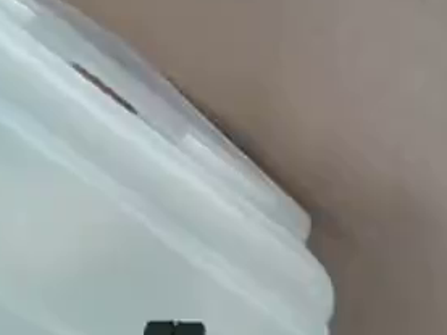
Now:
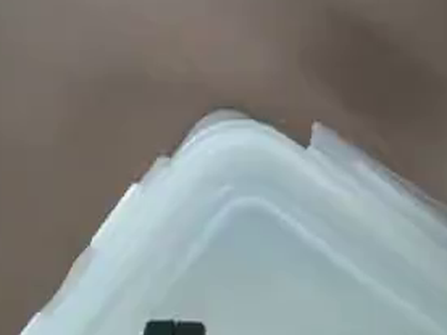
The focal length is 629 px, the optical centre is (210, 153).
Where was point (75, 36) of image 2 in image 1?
out of view
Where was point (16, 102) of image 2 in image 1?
out of view
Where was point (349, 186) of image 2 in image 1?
out of view
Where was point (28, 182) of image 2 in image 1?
out of view
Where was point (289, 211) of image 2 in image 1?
out of view
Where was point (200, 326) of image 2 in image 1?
on the gripper
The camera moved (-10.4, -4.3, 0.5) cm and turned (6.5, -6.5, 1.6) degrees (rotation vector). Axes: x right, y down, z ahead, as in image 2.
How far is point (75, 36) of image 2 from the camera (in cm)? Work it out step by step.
In image 1: out of view, so can't triangulate
Depth by eye ≈ 27.8 cm
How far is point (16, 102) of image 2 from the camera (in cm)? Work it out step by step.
In image 1: out of view, so can't triangulate
Depth by eye ≈ 28.3 cm
